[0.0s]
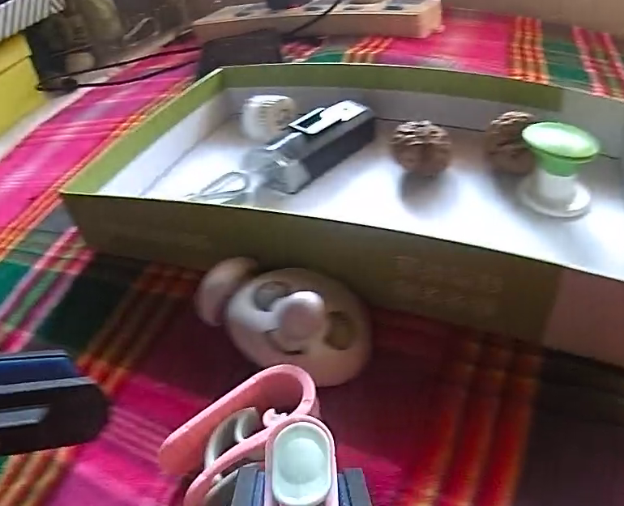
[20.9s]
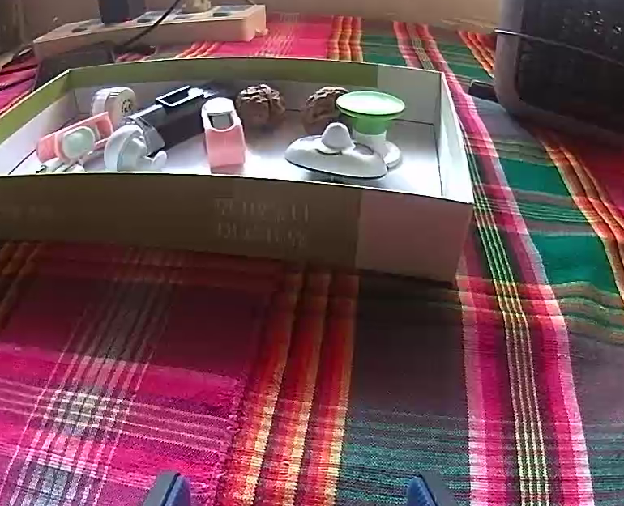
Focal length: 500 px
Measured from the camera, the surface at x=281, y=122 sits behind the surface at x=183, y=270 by 8.9cm.
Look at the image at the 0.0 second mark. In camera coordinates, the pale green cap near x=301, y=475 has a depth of 10.4cm.
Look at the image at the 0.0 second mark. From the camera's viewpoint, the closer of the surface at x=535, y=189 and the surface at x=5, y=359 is the surface at x=5, y=359.
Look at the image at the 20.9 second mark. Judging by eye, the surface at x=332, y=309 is 16.9cm from the camera.
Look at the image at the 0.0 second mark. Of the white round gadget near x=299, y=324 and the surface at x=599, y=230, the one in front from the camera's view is the white round gadget near x=299, y=324.
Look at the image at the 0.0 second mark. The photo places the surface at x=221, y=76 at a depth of 30.3cm.
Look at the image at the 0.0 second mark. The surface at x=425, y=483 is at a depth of 12.1cm.
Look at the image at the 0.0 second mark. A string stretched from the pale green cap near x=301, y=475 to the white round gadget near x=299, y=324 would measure 4.9cm.
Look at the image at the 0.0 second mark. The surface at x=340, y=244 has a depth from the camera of 15.8cm.
